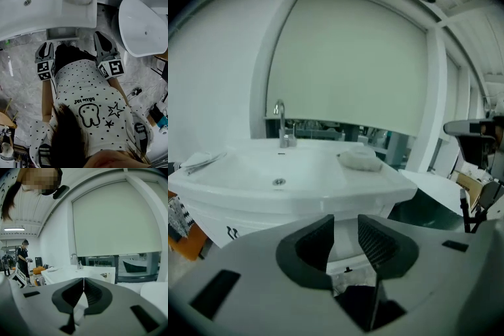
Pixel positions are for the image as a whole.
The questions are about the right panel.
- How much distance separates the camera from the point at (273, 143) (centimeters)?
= 56.8
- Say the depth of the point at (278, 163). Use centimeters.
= 50.8
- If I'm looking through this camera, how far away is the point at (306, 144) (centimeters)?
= 61.3
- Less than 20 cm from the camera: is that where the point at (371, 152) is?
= Nope.
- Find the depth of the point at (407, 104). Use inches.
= 29.5
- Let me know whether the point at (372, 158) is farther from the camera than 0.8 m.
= Nope.
